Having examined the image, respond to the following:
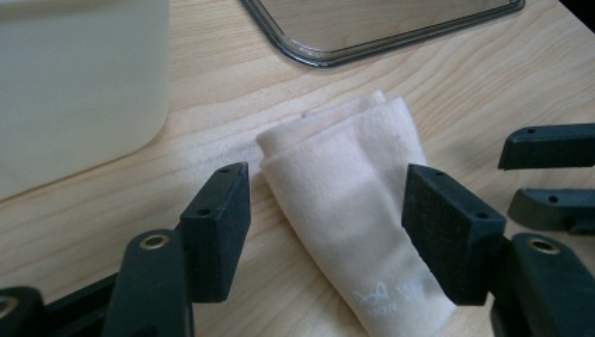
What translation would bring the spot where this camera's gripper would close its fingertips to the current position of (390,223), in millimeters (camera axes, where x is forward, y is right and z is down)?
(-14, 21, 10)

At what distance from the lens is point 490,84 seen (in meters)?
0.229

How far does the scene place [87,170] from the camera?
116 millimetres

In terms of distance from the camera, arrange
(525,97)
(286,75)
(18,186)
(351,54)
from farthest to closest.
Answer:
(525,97) → (351,54) → (286,75) → (18,186)

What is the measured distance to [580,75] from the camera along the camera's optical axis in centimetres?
28.5

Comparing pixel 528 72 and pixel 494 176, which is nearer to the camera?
pixel 494 176

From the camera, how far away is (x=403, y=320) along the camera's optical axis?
95mm

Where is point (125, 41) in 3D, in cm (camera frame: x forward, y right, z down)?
(7.4, -4.2, -3.1)

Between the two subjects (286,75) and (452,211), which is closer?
(452,211)

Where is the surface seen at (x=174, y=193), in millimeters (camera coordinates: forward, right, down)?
(122, -49, 10)

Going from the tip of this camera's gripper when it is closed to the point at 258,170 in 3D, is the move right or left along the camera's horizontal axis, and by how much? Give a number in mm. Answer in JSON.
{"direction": "left", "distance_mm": 27}

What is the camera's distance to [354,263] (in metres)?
0.095

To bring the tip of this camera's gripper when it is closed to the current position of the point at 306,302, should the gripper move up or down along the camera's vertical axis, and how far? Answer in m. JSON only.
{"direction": "down", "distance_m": 0.045}

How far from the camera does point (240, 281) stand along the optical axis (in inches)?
4.55

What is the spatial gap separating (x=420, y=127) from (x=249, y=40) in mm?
113

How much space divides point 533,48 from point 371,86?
20.6cm

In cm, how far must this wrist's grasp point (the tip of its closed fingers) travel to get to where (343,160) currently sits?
2.0

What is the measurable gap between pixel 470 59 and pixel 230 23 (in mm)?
185

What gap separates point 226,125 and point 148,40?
0.215 ft

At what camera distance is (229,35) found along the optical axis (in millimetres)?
169

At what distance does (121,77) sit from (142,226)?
0.056m

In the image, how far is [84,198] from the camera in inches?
4.38

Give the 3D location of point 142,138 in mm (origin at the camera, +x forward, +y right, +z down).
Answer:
(117, -60, -12)

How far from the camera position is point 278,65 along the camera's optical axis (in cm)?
17.0

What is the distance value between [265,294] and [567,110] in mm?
285

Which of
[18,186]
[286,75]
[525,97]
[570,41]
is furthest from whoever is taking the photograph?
[570,41]

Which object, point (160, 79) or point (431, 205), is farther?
point (160, 79)
